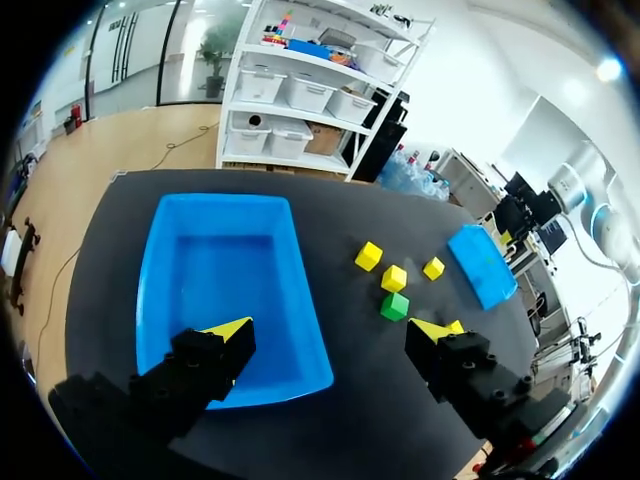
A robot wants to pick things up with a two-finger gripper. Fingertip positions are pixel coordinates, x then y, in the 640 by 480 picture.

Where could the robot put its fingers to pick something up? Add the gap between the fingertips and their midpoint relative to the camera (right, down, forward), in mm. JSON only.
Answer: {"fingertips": [[352, 250], [378, 267]], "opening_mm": 52, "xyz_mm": [60, 24, 349]}

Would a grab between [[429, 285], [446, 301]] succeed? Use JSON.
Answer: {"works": false, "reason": "misses"}

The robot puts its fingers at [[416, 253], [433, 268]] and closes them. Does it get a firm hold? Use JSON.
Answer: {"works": false, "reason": "finger_hits_object"}

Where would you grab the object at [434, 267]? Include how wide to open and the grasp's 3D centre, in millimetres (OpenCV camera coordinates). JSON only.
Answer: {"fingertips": [[422, 262], [438, 279]], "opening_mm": 52, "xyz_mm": [211, 55, 402]}

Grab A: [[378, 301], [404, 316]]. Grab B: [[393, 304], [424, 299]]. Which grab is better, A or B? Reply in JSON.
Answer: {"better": "A", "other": "finger_hits_object"}

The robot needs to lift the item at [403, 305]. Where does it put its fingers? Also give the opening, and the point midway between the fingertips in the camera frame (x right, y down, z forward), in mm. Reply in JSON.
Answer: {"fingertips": [[371, 299], [409, 320]], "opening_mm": 75, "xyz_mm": [95, 102, 304]}

